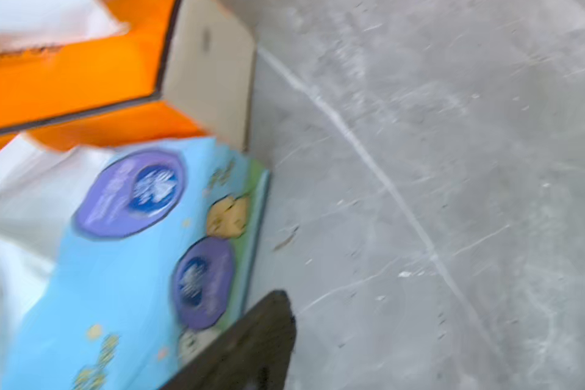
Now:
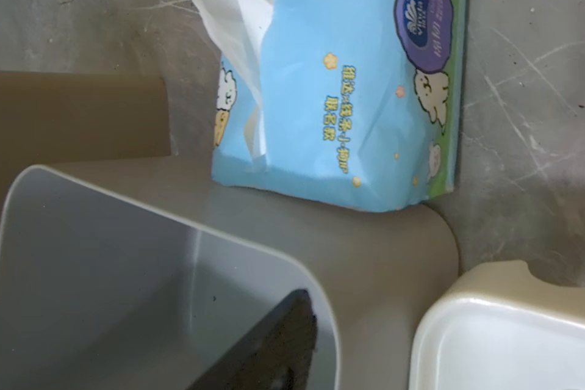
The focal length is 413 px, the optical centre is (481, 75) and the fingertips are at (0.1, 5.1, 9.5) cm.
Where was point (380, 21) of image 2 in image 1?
[154, 290]
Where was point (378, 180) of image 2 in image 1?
out of view
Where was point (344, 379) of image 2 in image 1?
out of view
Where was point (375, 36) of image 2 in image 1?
[147, 303]
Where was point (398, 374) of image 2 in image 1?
out of view
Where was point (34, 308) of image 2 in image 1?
out of view
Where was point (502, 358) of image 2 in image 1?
out of view
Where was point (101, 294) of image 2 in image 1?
out of view
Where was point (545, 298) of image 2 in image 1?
out of view
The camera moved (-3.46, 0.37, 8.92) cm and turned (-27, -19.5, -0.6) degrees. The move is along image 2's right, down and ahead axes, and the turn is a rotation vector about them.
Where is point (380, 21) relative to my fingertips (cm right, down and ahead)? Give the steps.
Match in image 1: (154, 290)
Lens distortion: small, but non-square pixels can throw off triangulation
Depth ~ 15.5 cm
Right of the camera = (x - centre x) * depth / focal length = (380 - 481) * 15.5 / 413 = -3.8 cm
Down from the camera = (y - centre y) * depth / focal length = (21 - 75) * 15.5 / 413 = -2.0 cm
Offset = (right, down, depth) - fingertips = (-3.8, -2.0, 15.5) - (0.1, 5.1, 9.5) = (-3.9, -7.1, 6.0) cm
Would the fingertips close on that exact spot? no
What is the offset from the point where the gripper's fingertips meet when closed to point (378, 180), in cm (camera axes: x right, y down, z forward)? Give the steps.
Match in image 1: out of view, so can't triangulate
Depth ~ 15.5 cm
Right of the camera ~ -3.9 cm
Down from the camera ~ 3.7 cm
Offset = (right, down, depth) - fingertips = (-3.9, 3.7, 15.5) - (0.1, 5.1, 9.5) = (-4.0, -1.4, 6.0) cm
Would the fingertips close on that exact spot? no
